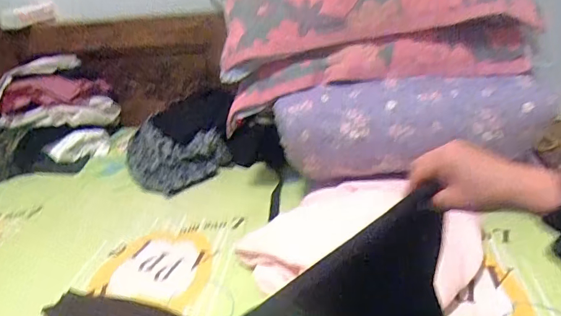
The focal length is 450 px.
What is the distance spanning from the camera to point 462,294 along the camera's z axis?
0.749 meters

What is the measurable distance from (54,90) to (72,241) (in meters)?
0.496

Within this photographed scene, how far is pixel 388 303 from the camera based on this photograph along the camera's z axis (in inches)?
20.46

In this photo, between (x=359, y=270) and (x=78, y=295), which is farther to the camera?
(x=78, y=295)

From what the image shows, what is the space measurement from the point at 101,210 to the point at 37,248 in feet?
0.700

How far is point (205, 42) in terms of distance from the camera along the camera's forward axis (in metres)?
1.302

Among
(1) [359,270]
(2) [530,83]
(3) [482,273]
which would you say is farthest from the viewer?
(2) [530,83]

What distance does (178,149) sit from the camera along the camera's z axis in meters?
1.202

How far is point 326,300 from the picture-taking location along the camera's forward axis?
1.664 ft

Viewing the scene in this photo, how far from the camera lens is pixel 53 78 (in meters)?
1.285

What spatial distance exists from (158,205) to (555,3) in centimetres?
100.5

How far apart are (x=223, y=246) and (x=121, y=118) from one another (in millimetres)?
758

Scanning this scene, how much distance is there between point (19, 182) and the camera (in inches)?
46.37

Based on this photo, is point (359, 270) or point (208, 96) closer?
point (359, 270)

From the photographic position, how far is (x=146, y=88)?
1451mm

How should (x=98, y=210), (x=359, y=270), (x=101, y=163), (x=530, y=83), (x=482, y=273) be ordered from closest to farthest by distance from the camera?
(x=359, y=270) < (x=482, y=273) < (x=530, y=83) < (x=98, y=210) < (x=101, y=163)

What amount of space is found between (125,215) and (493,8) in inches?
38.32

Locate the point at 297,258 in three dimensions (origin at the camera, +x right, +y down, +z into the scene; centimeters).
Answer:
(3.6, 21.2, 94.1)

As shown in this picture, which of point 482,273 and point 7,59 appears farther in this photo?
point 7,59

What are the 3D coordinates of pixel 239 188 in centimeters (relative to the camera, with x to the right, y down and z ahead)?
(-10.3, 7.6, 113.0)

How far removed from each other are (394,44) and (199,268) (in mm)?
604

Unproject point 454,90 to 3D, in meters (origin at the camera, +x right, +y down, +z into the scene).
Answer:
(0.349, -0.136, 0.902)

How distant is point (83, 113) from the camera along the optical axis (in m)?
1.337
